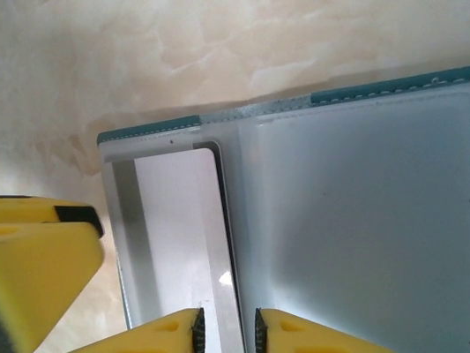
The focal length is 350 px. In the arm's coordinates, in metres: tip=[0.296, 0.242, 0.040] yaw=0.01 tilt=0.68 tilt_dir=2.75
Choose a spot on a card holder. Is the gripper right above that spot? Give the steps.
Card holder: pixel (369, 227)
Spot straight below the gripper: (281, 286)
Offset right in the image ≈ 0.026 m
Offset up in the image ≈ 0.025 m
Image right, in the arm's axes = (cos(yaw), sin(yaw)) = (cos(0.01), sin(0.01)) = (1.000, 0.010)
Image up, in the arm's axes = (-sin(yaw), cos(yaw)) = (-0.010, 1.000)
Move = offset right × image right + offset up × image up = 0.026 × (1.000, 0.010) + 0.025 × (-0.010, 1.000) = (0.026, 0.025) m
New position = tip + move = (0.296, 0.242) + (0.026, 0.025) = (0.322, 0.267) m
Length of the move = √(0.026² + 0.025²) = 0.036 m
Lined up (within 0.02 m)? 0.036 ≥ 0.02, so no
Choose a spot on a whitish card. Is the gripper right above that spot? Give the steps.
Whitish card: pixel (177, 235)
Spot straight below the gripper: (281, 286)
Offset right in the image ≈ -0.040 m
Offset up in the image ≈ 0.012 m
Image right, in the arm's axes = (cos(yaw), sin(yaw)) = (cos(0.01), sin(0.01)) = (1.000, 0.010)
Image up, in the arm's axes = (-sin(yaw), cos(yaw)) = (-0.010, 1.000)
Move = offset right × image right + offset up × image up = -0.040 × (1.000, 0.010) + 0.012 × (-0.010, 1.000) = (-0.040, 0.012) m
New position = tip + move = (0.296, 0.242) + (-0.040, 0.012) = (0.256, 0.254) m
Length of the move = √((-0.040)² + 0.012²) = 0.042 m
Lined up (within 0.02 m)? 0.042 ≥ 0.02, so no
